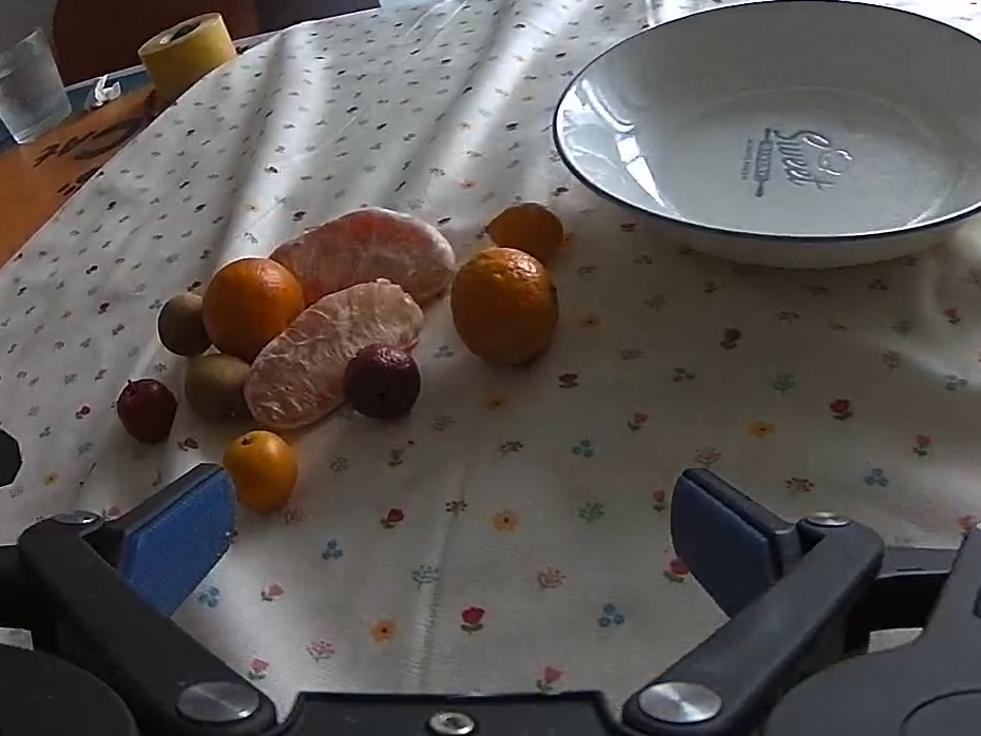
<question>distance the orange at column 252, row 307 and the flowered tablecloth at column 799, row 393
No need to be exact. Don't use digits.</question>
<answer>Eight inches</answer>
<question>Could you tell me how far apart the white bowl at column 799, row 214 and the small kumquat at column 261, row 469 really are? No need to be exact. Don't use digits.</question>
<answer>Nine inches</answer>
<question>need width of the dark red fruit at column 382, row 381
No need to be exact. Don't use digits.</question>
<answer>One inch</answer>
